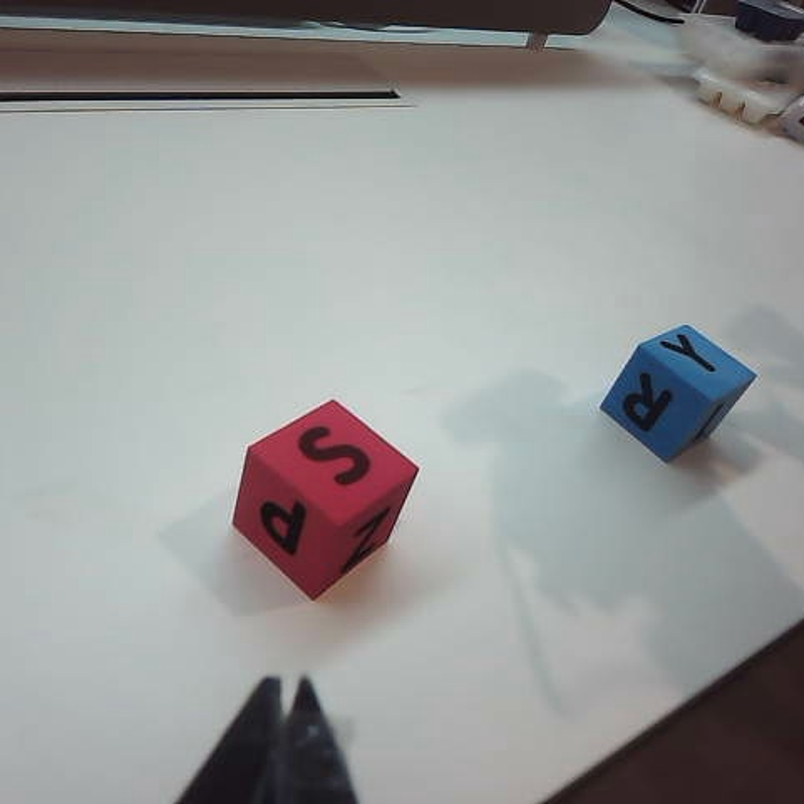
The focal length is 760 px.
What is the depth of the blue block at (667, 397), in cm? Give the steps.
Actual span ≈ 7.1 cm
Opposite edges: (636, 438), (712, 342)
Apparent span = √((712 - 636)² + (438 - 342)²) = 122 px
Depth = focal length × actual span / apparent span = 760 × 7.1 / 122 = 44.2 cm
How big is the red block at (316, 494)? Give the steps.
Actual span ≈ 7.2 cm
Opposite edges: (262, 552), (376, 432)
Apparent span = √((376 - 262)² + (552 - 432)²) = 166 px
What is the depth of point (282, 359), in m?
0.43
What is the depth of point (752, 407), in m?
0.51
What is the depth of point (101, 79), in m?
0.65
